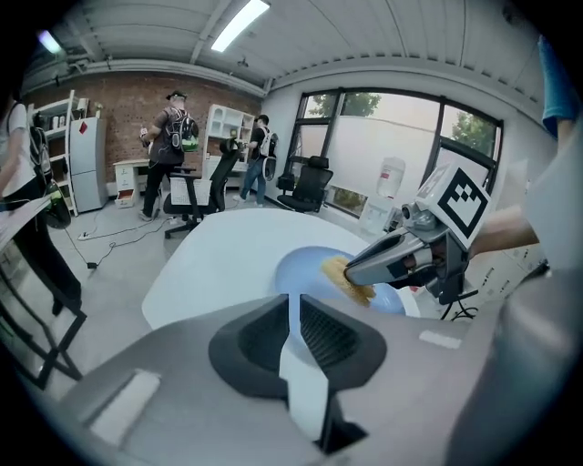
**The spot at pixel (168, 220) is how far from the camera?
A) 2.00m
B) 1.35m
C) 0.90m
D) 0.61m**
B

**What's the z-distance of the spot at pixel (212, 165) from the camera?
A) 1.31m
B) 4.63m
C) 8.71m
D) 2.46m**
D

**how far the spot at pixel (280, 112) from the spot at pixel (363, 225)
A) 2.89m
B) 4.56m**
A

